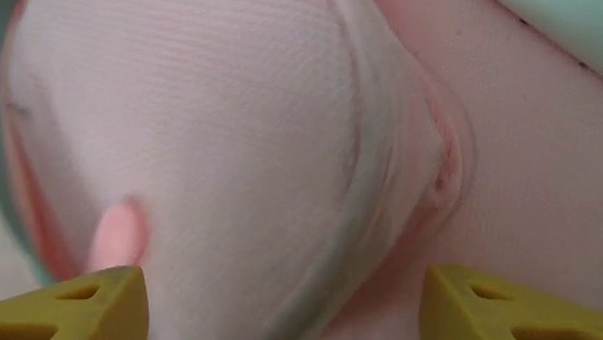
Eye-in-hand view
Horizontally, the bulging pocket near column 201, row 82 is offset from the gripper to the left.
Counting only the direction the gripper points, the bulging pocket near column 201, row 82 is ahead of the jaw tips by 3.9 cm.
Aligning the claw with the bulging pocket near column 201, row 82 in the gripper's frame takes 2.0 cm left and 2.3 cm up.
